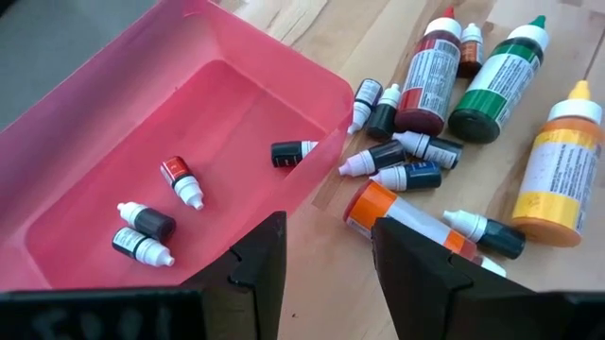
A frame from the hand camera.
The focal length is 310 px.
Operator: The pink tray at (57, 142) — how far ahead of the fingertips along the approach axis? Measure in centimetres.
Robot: 15.3 centimetres.
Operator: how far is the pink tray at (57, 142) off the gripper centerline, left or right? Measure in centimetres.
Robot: Left: 22.1 centimetres.
